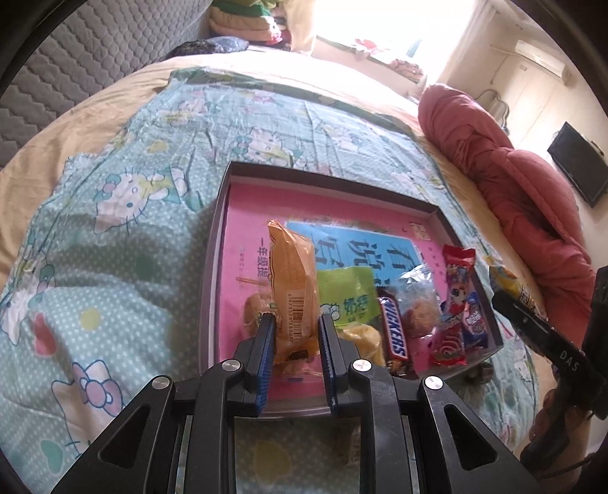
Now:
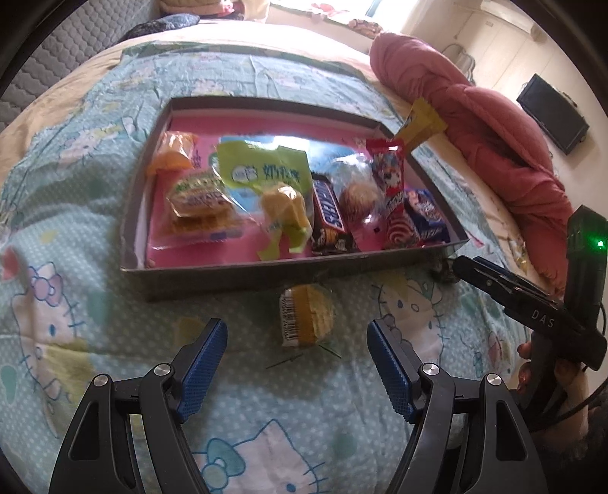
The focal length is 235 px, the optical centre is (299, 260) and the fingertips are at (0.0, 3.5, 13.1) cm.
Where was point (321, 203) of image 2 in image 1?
[390, 331]
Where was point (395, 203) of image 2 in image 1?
[455, 322]
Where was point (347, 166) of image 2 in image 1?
[415, 283]
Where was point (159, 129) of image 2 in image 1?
[220, 204]
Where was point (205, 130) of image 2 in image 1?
[268, 207]
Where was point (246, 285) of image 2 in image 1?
[321, 416]
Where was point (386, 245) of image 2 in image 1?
[435, 359]
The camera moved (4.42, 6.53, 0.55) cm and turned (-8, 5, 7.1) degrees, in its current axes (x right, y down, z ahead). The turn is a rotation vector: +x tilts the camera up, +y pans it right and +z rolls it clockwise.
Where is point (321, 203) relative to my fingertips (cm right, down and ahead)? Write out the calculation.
In image 1: (390, 331)
Lens distortion: too large to triangulate
Depth by eye ≈ 17.5 cm
Right of the camera ≈ 1.7 cm
Down from the camera ≈ -4.4 cm
From the fingertips = (right, down, depth) - fingertips = (1.7, -4.4, 17.5) - (0.0, 3.5, 13.1) = (1.7, -7.9, 4.4) cm
Between the fingers? no
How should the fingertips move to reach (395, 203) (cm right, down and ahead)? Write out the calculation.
In image 1: (455, 322)
Lens distortion: too large to triangulate
Depth by eye ≈ 18.1 cm
Right of the camera ≈ 8.0 cm
Down from the camera ≈ -4.8 cm
From the fingertips = (right, down, depth) - fingertips = (8.0, -4.8, 18.1) - (0.0, 3.5, 13.1) = (8.0, -8.3, 5.0) cm
Between the fingers? no
